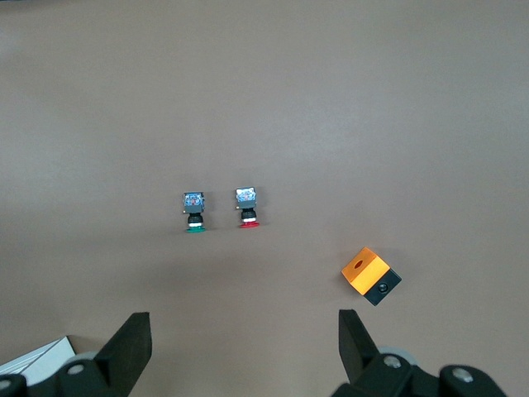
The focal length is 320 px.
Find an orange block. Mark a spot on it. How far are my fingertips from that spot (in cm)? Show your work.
Where the fingertips would meet: at (245, 316), depth ≈ 16.4 cm
Orange block: at (366, 269), depth ≈ 58.0 cm
Ahead = object depth - fingertip depth = 58.0 - 16.4 = 41.6 cm
Right of the fingertips ≈ 19.3 cm
Down from the fingertips ≈ 6.6 cm
Distance = sqrt(ahead^2 + right^2 + down^2) = sqrt(41.6^2 + 19.3^2 + 6.6^2) = 46.3 cm
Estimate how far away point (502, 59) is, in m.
0.615
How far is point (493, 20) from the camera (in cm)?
60.8
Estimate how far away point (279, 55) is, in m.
0.619
